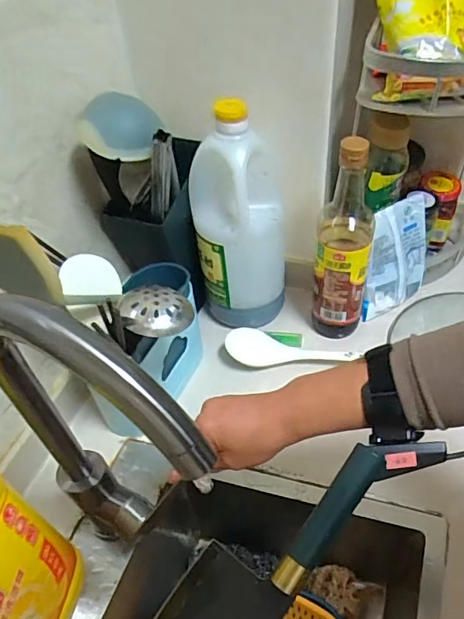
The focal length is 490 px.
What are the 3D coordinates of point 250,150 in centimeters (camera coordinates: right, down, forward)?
(2.8, -18.0, 62.2)

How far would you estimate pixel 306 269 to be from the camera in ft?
2.565

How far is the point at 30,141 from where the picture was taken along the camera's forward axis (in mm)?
553

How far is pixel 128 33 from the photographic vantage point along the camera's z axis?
2.302 feet

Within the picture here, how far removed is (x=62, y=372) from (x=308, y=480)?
0.328 m

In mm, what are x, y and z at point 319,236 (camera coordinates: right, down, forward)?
(124, -93, 684)

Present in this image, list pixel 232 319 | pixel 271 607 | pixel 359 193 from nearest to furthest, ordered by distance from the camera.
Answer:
pixel 271 607, pixel 359 193, pixel 232 319

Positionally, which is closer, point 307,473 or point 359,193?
point 307,473

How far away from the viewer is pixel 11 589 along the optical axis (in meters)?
0.367

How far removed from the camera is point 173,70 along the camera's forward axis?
741 mm

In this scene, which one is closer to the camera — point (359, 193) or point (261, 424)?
point (261, 424)

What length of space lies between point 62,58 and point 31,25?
4.5 cm

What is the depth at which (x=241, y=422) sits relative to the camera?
1.306 ft

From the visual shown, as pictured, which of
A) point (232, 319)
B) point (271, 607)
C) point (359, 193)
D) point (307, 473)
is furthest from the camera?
point (232, 319)

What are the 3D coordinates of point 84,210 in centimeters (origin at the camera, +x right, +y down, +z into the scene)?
(-16.9, -10.9, 64.4)

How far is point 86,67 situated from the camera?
1.985 ft

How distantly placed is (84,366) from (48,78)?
413 millimetres

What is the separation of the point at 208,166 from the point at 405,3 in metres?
0.279

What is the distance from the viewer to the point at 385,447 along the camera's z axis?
36.3cm

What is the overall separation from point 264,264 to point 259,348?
11.4cm

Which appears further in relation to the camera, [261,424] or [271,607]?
[261,424]

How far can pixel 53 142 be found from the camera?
58.3 centimetres

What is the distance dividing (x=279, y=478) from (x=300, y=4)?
0.546 metres
